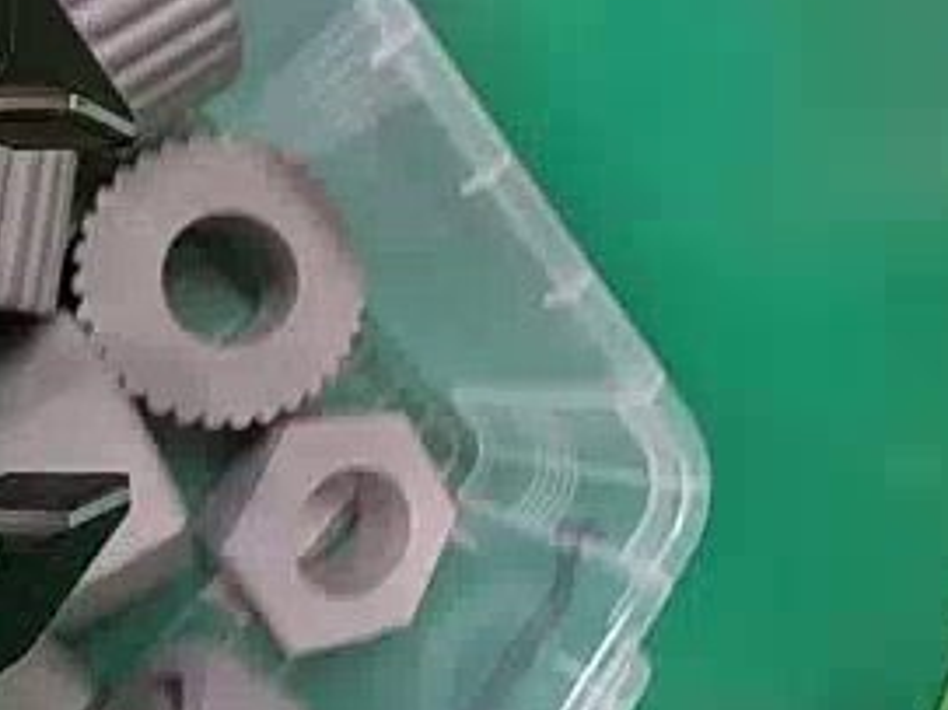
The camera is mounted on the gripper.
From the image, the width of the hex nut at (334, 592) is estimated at 8.6 cm.
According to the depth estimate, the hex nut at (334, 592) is 29.8 cm from the camera.
